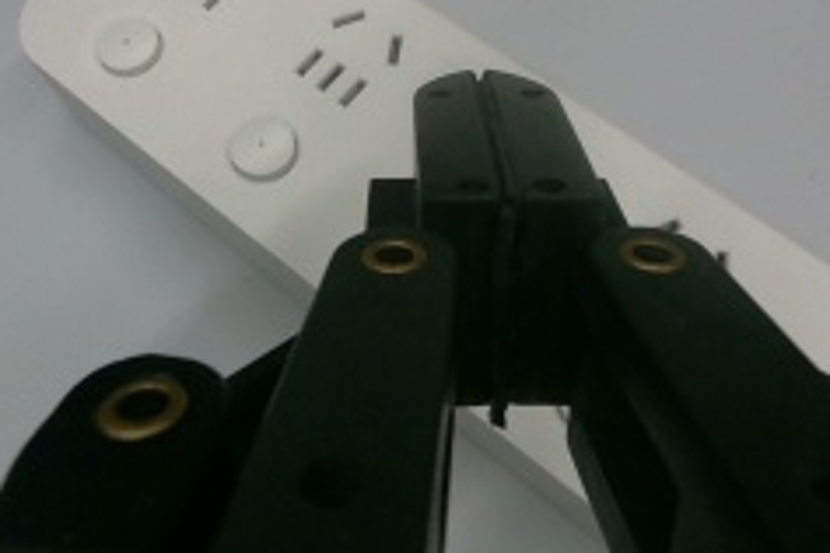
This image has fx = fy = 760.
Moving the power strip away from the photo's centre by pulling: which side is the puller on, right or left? left
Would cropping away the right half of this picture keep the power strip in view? yes
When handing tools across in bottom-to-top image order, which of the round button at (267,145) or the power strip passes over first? the round button
